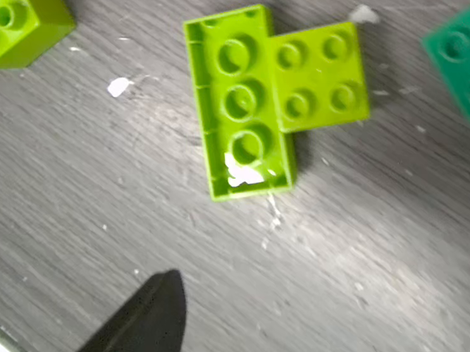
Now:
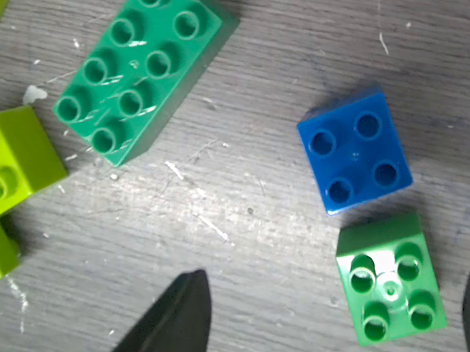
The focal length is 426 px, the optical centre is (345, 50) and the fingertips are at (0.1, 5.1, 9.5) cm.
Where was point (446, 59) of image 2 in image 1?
out of view
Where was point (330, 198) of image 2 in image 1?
out of view
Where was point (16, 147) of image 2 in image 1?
[362, 64]
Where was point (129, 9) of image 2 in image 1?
out of view
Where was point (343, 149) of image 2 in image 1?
out of view
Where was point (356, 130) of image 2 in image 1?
out of view
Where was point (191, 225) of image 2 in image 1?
out of view
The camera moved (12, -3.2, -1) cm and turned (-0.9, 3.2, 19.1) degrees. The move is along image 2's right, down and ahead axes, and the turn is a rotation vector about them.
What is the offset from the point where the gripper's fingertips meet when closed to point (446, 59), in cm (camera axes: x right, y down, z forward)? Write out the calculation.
Match in image 1: out of view, so can't triangulate
Depth by eye: about 15.8 cm
Right of the camera = (x - centre x) * depth / focal length = (446 - 345) * 15.8 / 426 = 3.7 cm
Down from the camera = (y - centre y) * depth / focal length = (59 - 50) * 15.8 / 426 = 0.3 cm
Offset = (right, down, depth) - fingertips = (3.7, 0.3, 15.8) - (0.1, 5.1, 9.5) = (3.6, -4.8, 6.3) cm
Between the fingers? no
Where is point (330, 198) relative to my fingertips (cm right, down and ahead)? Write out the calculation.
Match in image 1: out of view, so can't triangulate
Depth by eye: about 13.9 cm
Right of the camera: about -0.5 cm
Down from the camera: about 4.5 cm
Offset = (right, down, depth) - fingertips = (-0.5, 4.5, 13.9) - (0.1, 5.1, 9.5) = (-0.6, -0.6, 4.4) cm
Between the fingers? no
